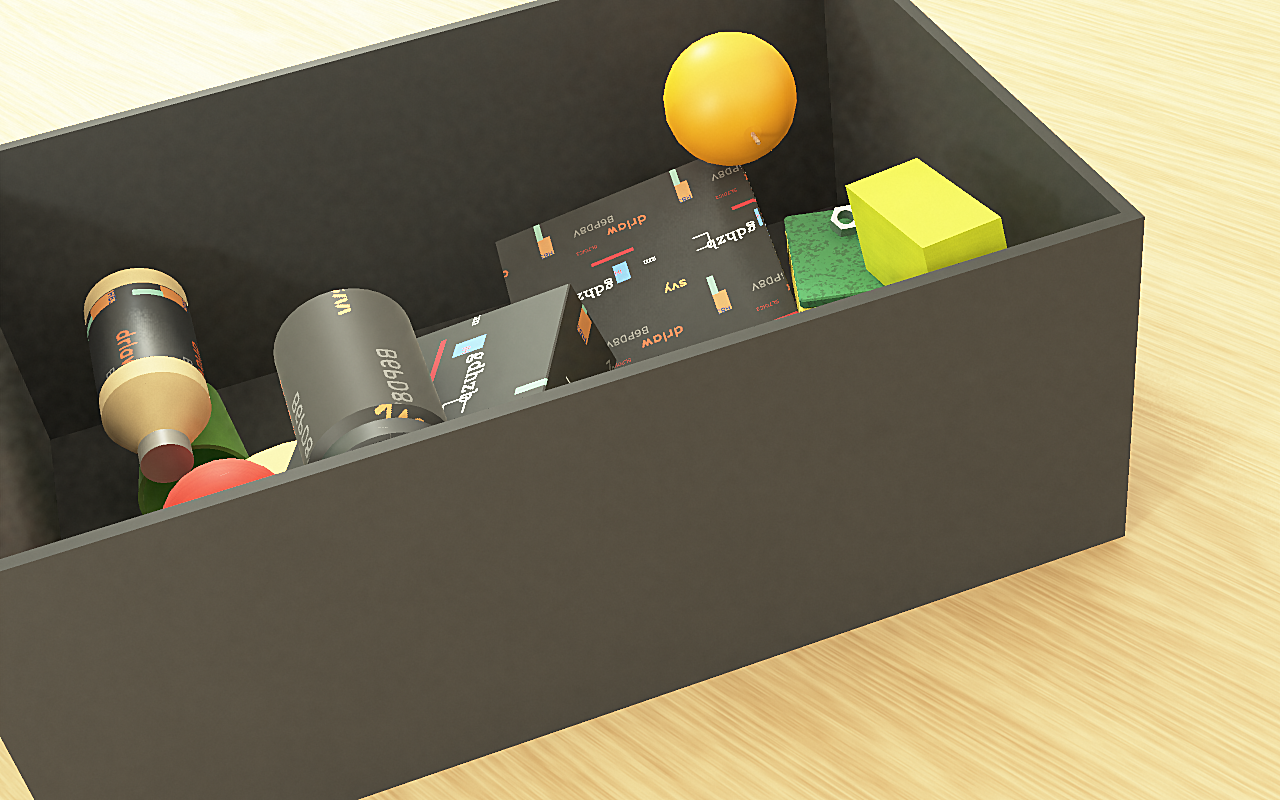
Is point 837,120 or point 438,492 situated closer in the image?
point 438,492

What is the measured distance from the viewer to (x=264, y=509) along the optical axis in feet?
2.66

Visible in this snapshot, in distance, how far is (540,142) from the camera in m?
1.20

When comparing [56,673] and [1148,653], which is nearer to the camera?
[56,673]

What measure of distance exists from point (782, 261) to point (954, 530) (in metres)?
0.35

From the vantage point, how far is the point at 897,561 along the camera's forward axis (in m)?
0.97

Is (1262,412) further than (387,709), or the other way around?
(1262,412)

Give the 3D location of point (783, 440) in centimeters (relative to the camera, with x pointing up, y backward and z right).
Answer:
(-2.0, -89.1, 7.2)

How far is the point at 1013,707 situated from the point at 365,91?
1.827 feet

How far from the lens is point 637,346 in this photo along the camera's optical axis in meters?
1.07

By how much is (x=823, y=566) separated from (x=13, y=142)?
56.0cm

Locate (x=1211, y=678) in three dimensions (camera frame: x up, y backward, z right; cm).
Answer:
(-14.6, -93.2, 30.0)

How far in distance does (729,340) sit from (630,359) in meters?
0.22

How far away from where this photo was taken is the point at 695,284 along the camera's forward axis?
107.9cm

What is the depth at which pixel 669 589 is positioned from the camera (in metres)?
0.93

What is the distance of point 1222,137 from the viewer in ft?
4.34

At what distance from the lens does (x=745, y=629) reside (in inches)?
37.89
